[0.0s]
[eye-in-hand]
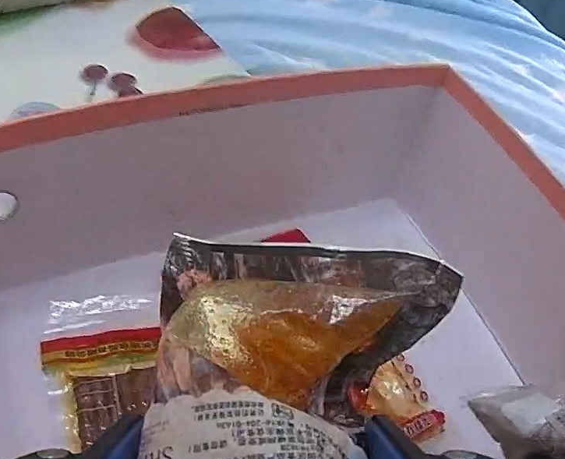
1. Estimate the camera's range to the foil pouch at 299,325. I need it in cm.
14.3cm
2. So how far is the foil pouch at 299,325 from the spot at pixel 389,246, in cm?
25.0cm
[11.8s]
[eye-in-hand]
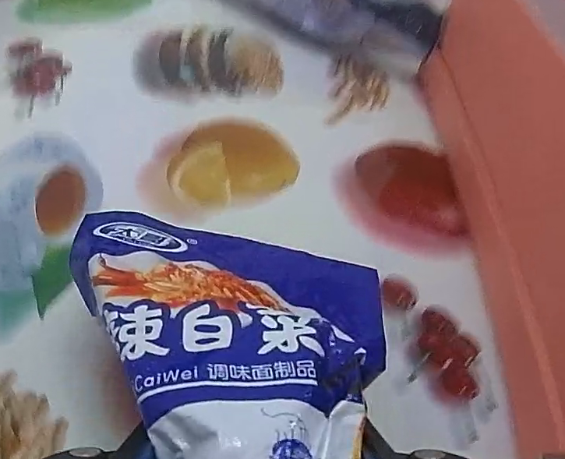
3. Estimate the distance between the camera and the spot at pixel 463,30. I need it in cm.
35.8cm
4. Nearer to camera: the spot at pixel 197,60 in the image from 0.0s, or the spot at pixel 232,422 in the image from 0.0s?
the spot at pixel 232,422 in the image from 0.0s
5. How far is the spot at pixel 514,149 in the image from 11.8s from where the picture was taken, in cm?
27.5cm
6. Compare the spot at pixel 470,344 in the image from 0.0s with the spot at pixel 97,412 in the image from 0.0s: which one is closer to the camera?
the spot at pixel 97,412 in the image from 0.0s
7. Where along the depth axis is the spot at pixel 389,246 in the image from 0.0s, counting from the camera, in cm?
38.4cm
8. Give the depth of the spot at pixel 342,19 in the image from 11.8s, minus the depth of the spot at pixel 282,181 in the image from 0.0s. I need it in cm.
5.3cm
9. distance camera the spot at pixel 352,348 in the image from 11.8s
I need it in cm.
14.7cm
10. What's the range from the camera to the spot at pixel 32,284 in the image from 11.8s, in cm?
23.6cm
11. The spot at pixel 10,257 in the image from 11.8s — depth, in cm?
24.4cm
